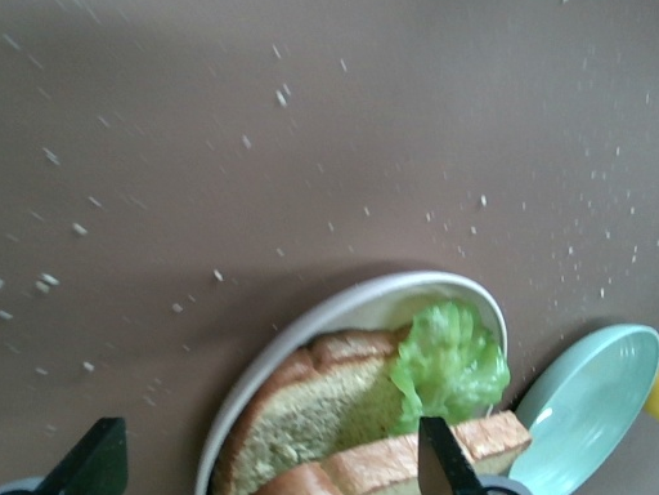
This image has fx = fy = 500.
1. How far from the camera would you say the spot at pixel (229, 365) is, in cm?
23.3
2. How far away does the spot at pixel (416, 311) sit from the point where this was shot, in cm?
27.3
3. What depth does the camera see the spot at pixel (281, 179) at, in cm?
20.5
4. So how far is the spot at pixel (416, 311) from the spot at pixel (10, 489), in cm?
20.5
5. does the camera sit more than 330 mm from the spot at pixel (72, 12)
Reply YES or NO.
NO
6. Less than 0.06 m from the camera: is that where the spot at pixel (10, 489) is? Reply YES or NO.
NO
